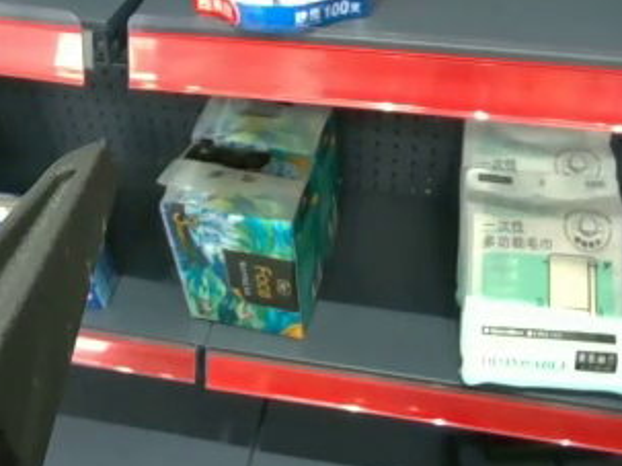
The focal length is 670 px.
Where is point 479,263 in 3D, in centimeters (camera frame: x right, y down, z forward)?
(17.9, 3.3, 70.4)

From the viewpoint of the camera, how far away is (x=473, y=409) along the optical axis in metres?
0.686

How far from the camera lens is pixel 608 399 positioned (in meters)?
0.681

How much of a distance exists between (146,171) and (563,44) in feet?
2.059

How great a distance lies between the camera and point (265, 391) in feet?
2.347

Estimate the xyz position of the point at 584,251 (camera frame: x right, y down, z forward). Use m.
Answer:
(0.290, 0.020, 0.703)

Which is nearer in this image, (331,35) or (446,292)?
(331,35)

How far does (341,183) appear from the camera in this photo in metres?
0.896

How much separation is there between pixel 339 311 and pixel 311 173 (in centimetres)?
18.3

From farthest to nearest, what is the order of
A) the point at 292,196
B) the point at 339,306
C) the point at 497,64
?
the point at 339,306, the point at 292,196, the point at 497,64

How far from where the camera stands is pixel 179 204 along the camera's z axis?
2.045ft

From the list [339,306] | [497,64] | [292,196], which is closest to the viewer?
[497,64]

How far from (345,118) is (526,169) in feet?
0.741

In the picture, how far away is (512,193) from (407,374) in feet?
0.746

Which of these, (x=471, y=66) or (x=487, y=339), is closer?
(x=471, y=66)

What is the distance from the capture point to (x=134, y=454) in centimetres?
100.7

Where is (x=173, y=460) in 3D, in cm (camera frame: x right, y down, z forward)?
(-19.8, 33.3, 100.0)

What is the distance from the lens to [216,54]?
0.449 meters

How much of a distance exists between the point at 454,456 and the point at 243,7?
79.2cm

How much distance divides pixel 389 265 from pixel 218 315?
0.214 metres

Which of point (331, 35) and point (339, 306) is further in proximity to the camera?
point (339, 306)

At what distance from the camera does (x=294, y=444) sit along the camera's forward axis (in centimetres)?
101.7

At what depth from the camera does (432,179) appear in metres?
0.869
